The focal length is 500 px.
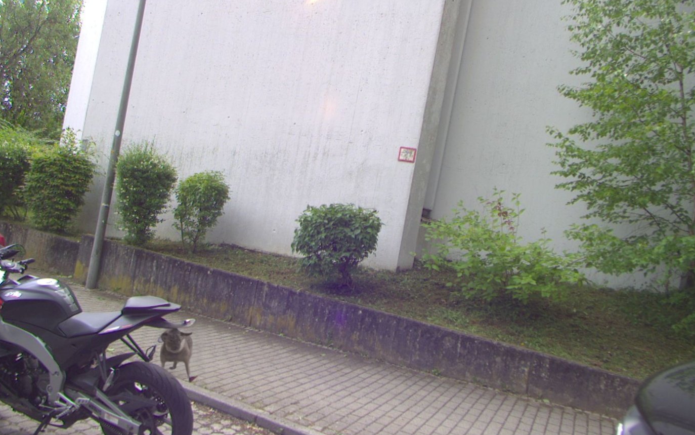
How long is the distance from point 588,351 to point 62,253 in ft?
26.8

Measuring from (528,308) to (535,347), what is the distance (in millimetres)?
976

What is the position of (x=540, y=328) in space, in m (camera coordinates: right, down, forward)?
(2.26, 1.26, 6.02)

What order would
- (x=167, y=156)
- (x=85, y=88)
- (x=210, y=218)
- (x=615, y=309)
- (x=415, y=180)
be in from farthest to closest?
(x=85, y=88) > (x=167, y=156) > (x=210, y=218) > (x=415, y=180) > (x=615, y=309)

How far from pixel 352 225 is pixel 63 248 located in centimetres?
550

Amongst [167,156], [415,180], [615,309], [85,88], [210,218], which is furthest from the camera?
[85,88]

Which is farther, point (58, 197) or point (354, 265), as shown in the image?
point (58, 197)

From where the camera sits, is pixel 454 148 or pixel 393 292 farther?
pixel 454 148

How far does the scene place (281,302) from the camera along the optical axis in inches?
255

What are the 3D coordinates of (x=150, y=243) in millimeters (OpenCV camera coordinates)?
(-3256, 416, 8060)

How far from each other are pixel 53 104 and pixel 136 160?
38.6 feet

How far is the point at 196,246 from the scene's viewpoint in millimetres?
7942

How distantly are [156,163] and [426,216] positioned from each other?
178 inches

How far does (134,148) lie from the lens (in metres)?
9.47

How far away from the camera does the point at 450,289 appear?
698cm

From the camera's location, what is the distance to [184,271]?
709 centimetres

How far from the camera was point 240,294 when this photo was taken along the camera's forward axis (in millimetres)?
6726

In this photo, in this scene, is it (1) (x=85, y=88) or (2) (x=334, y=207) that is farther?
(1) (x=85, y=88)

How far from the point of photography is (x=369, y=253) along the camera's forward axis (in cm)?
671

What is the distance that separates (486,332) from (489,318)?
1.28 feet

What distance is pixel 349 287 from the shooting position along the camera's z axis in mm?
6760

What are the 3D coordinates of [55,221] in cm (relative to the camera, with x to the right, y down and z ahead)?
(-536, 7, 884)

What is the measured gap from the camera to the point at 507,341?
18.5 feet
